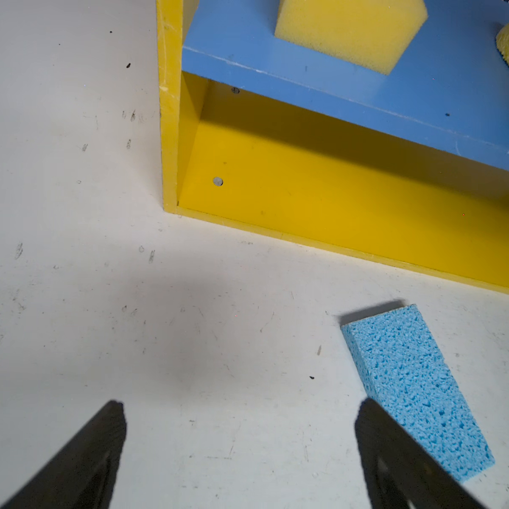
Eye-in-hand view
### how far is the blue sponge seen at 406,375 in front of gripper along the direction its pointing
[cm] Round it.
10 cm

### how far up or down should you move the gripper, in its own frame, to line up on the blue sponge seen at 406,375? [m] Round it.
Down 0.10 m

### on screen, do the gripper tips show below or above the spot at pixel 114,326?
Below

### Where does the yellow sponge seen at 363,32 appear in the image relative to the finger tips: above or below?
Above

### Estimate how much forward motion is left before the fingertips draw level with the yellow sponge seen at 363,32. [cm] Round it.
12 cm

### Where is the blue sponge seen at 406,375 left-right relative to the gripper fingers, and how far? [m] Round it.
Right 0.13 m

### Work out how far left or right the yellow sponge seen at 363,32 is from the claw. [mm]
Right 66 mm

